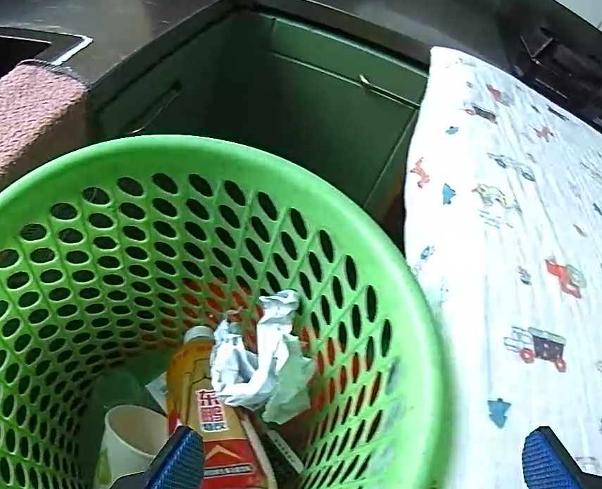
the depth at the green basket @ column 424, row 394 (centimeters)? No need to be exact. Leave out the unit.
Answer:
19
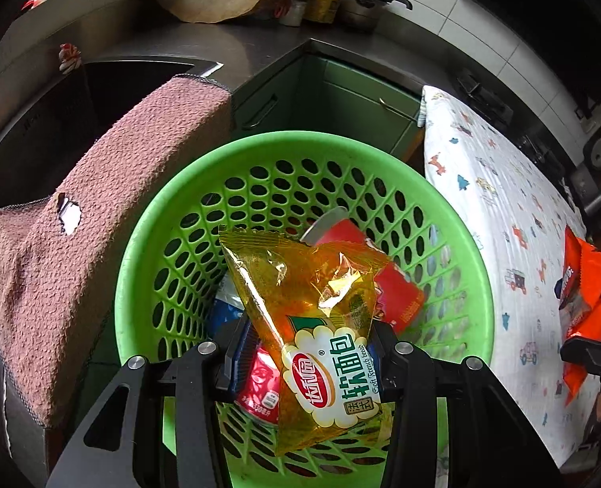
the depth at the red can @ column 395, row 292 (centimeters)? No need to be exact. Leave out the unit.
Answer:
19
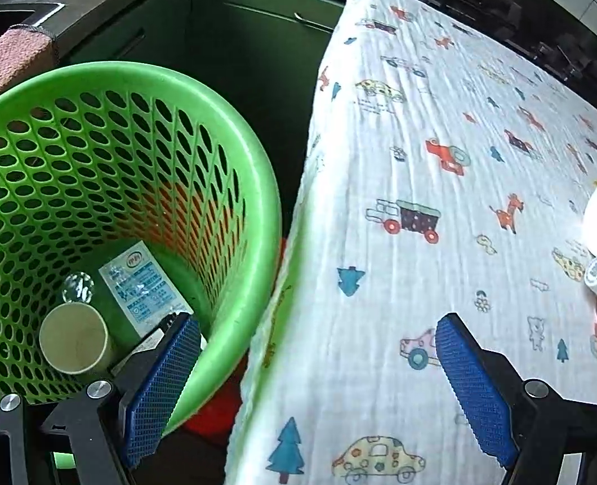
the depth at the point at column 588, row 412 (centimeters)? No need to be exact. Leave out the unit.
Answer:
5
